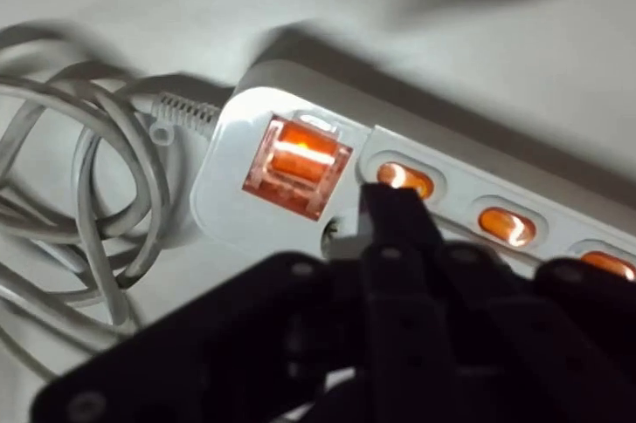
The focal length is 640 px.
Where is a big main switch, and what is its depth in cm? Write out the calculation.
Location: (297, 167)
Endpoints: (258, 149), (336, 182)
Span in the image = sqrt((336 - 258)^2 + (182 - 149)^2) = 85 px
True span: about 3.2 cm
Distance = focal length * true span / span in the image = 640 * 3.2 / 85 = 24.1 cm
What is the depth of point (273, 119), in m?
0.23
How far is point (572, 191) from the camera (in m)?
0.25
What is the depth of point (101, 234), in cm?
30.6
